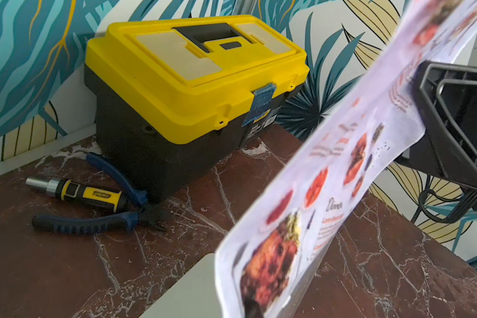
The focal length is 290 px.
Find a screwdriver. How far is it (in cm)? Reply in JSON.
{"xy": [59, 188], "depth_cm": 35.6}
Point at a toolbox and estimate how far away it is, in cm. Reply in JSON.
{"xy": [190, 83], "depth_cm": 32.5}
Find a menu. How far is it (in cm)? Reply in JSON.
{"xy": [312, 208], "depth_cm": 12.5}
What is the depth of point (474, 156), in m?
0.164
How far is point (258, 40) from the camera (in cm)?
50.5
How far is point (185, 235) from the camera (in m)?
0.400
